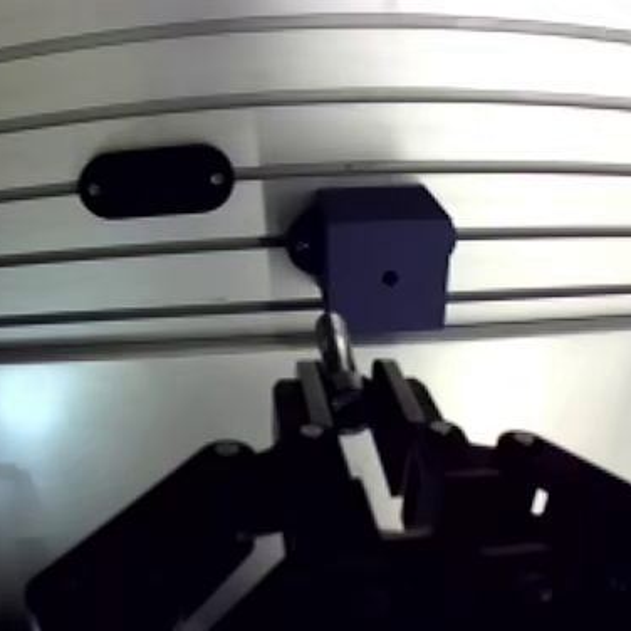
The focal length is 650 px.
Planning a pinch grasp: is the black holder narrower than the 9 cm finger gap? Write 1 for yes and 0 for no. 1
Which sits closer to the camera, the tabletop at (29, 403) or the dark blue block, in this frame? dark blue block
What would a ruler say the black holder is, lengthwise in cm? 10.5
